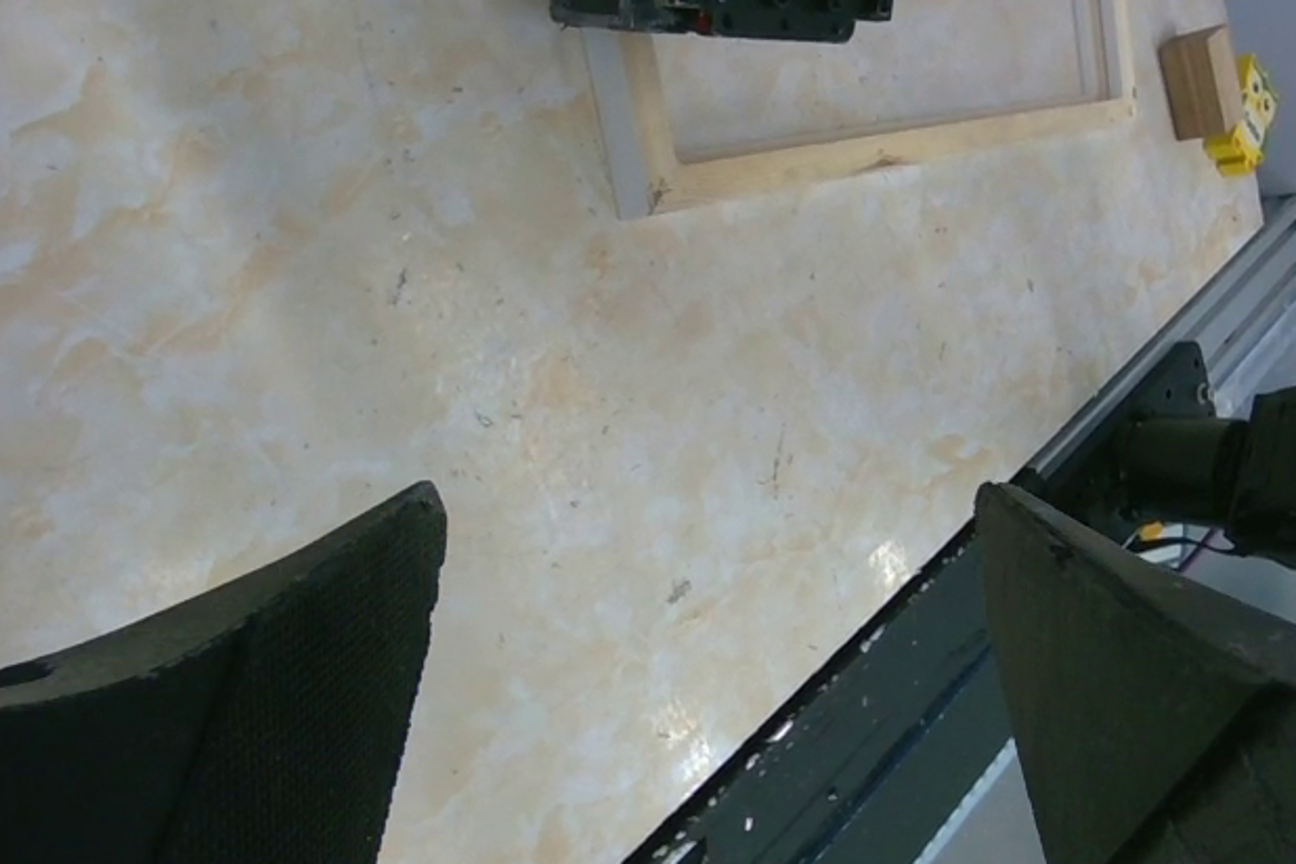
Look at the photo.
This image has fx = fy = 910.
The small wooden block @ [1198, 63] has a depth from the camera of 21 inches.
